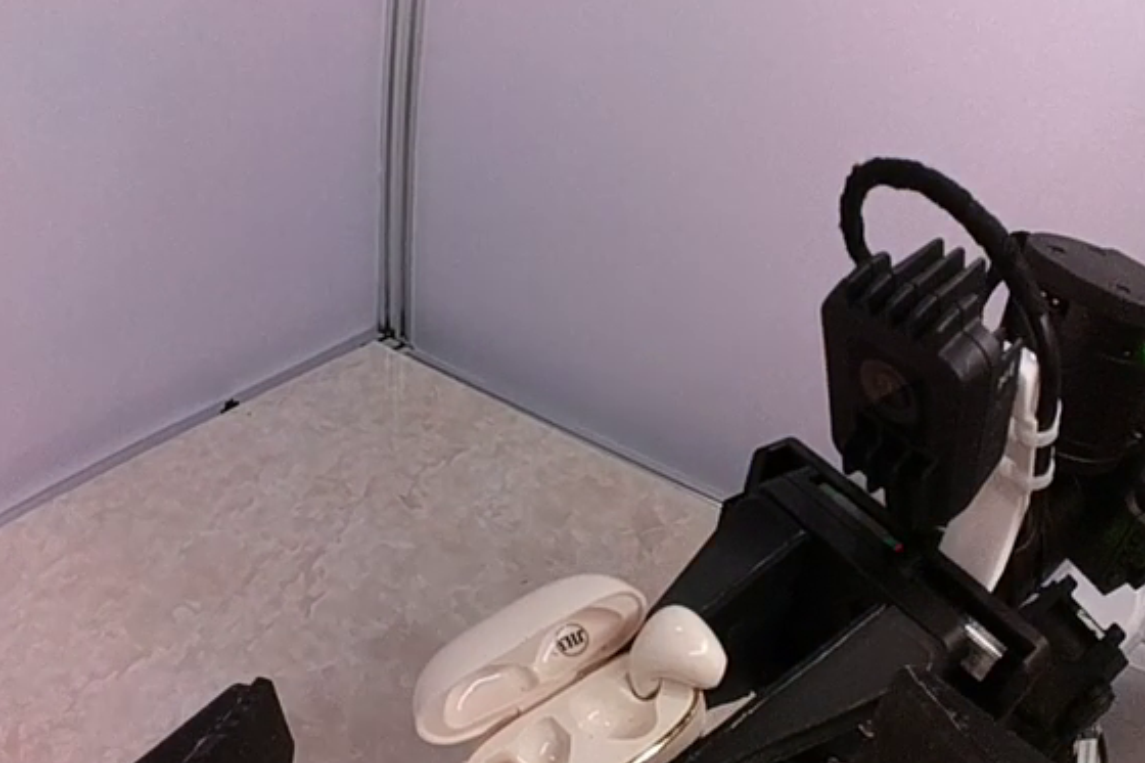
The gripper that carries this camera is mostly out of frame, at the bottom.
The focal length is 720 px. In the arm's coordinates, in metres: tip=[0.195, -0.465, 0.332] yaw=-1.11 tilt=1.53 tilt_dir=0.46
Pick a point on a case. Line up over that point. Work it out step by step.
Case: at (528, 747)
Going straight down, the gripper lands: below the picture
Gap right in the picture ≈ -0.005 m
Gap up in the picture ≈ 0.020 m
Picture right, in the arm's axes = (cos(yaw), sin(yaw)) = (cos(-1.11), sin(-1.11)) = (0.445, -0.896)
Picture up, in the arm's axes = (-sin(yaw), cos(yaw)) = (0.896, 0.445)
Move = gap right × picture right + gap up × picture up = -0.005 × (0.445, -0.896) + 0.020 × (0.896, 0.445) = (0.016, 0.013) m
Target = tip + move = (0.195, -0.465) + (0.016, 0.013) = (0.211, -0.452) m
Length of the move = √(0.016² + 0.013²) = 0.021 m
Already lined up (within 0.02 m)? 0.021 ≥ 0.02, so no
